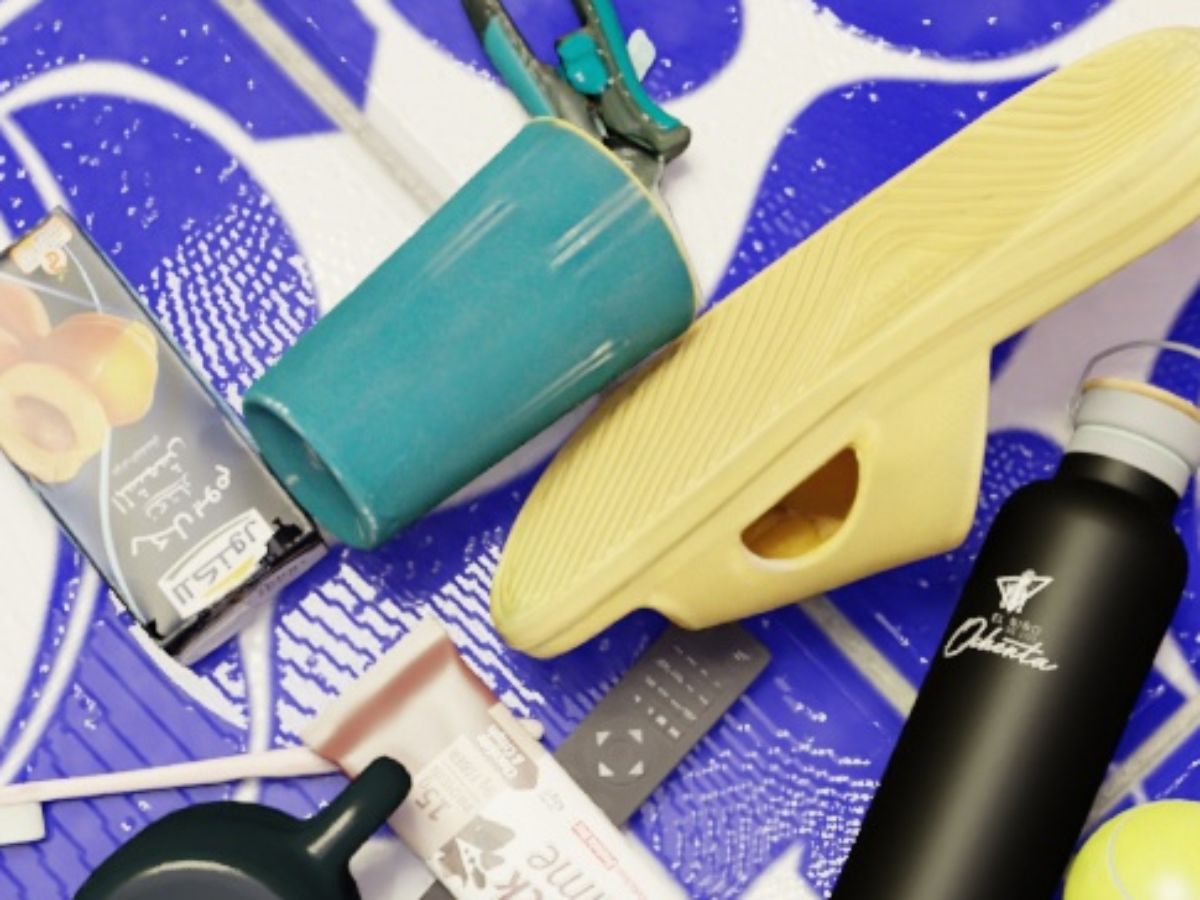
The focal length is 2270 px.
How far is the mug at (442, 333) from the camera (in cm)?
66.5
